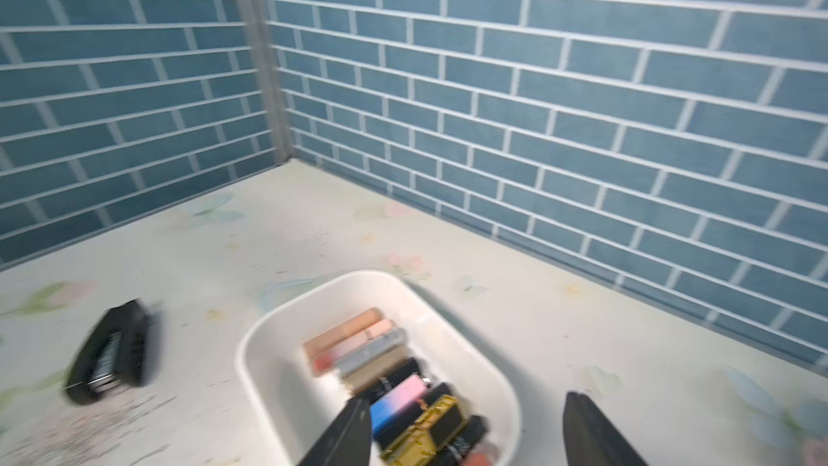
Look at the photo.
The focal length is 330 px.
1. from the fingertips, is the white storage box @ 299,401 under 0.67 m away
Yep
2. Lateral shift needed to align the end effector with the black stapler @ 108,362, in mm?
Left 341 mm
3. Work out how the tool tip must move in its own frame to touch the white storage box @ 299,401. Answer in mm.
Left 162 mm / down 212 mm / forward 158 mm
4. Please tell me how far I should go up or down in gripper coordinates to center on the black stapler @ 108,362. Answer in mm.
Down 169 mm
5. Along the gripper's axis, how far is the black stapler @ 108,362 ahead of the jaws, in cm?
About 16.4 cm
